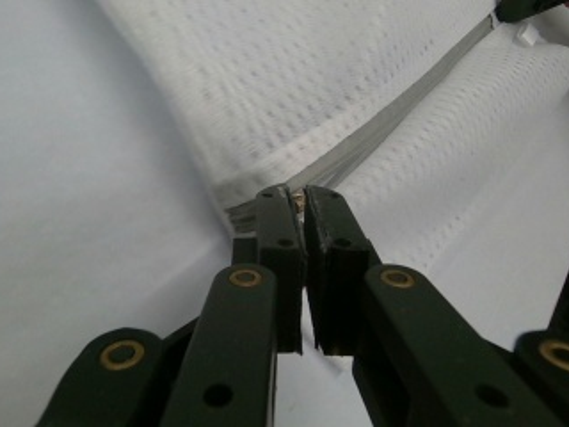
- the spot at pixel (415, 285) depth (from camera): 7 cm
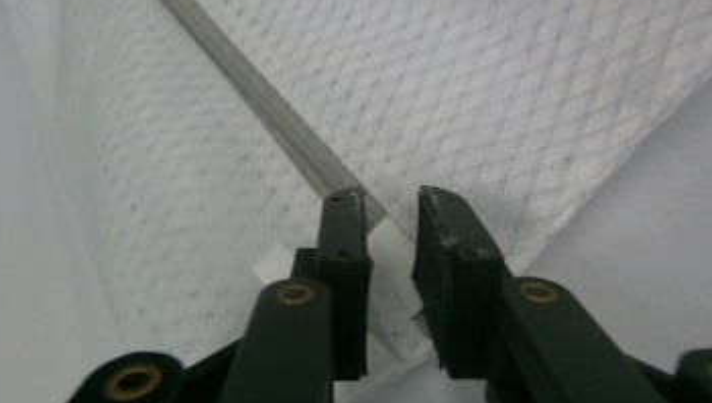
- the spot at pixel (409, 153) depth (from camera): 11 cm
